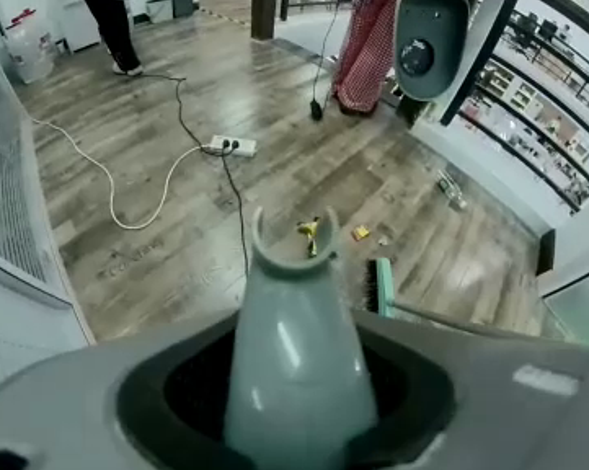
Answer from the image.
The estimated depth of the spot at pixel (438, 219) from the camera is 40.5in.
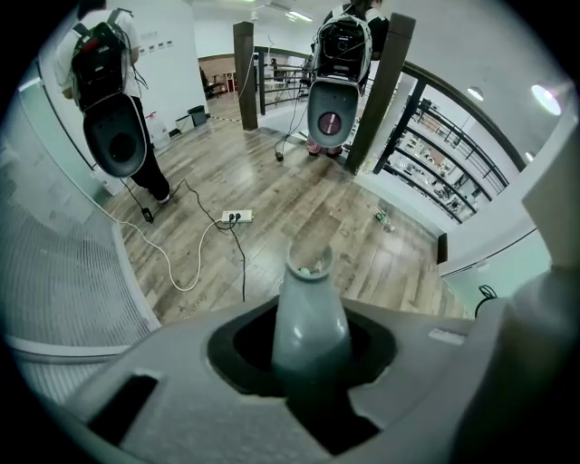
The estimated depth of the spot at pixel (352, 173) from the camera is 46.3in.
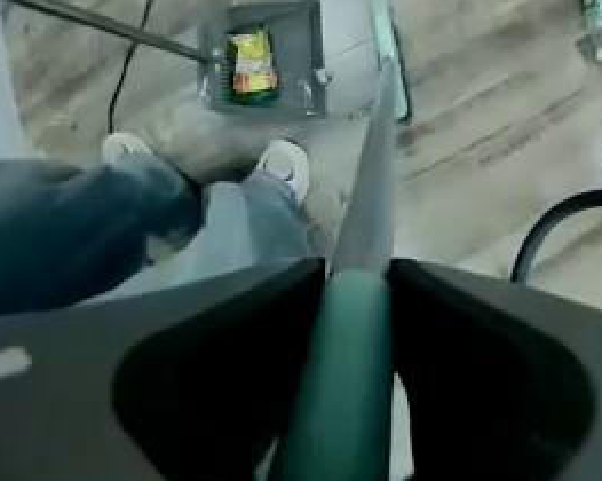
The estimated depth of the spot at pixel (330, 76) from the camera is 25.2in.
